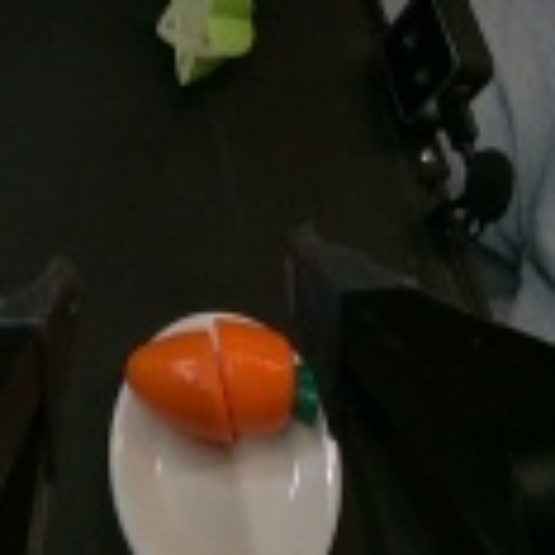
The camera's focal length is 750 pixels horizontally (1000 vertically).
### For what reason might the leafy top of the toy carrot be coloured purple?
The top is green, not purple.

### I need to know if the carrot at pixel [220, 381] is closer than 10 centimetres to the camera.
no

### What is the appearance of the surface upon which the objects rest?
The objects rest on a dark, nearly black surface.

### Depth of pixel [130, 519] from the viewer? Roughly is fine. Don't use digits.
twenty-five centimetres

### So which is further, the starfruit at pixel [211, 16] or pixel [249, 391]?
the starfruit at pixel [211, 16]

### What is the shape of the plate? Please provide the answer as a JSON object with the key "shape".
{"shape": "oval"}

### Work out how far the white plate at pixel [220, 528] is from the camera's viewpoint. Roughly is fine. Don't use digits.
twenty-six centimetres

